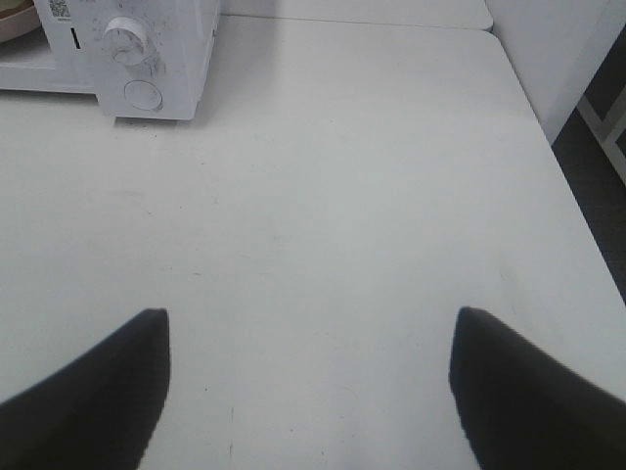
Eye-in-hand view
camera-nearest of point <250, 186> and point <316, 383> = point <316, 383>
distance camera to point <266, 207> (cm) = 46.3
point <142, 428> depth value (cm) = 10.1
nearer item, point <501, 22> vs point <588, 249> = point <588, 249>
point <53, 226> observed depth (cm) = 43.4
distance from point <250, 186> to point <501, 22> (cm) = 45.1
